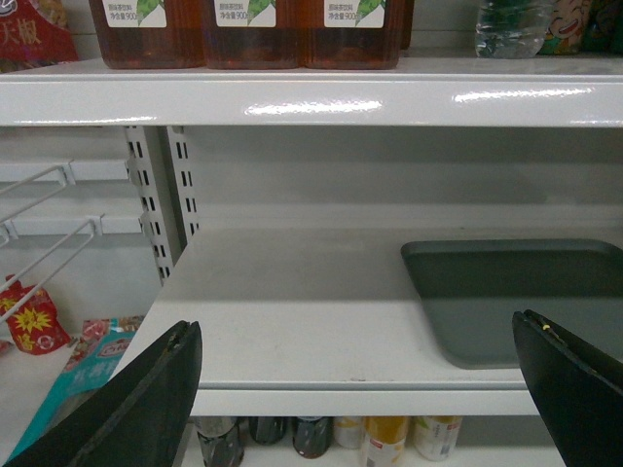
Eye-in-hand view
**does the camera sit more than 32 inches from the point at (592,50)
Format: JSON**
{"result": false}

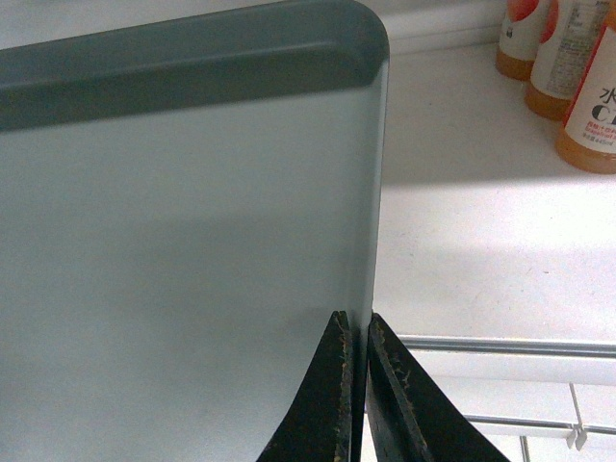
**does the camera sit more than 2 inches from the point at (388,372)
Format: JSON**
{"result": true}

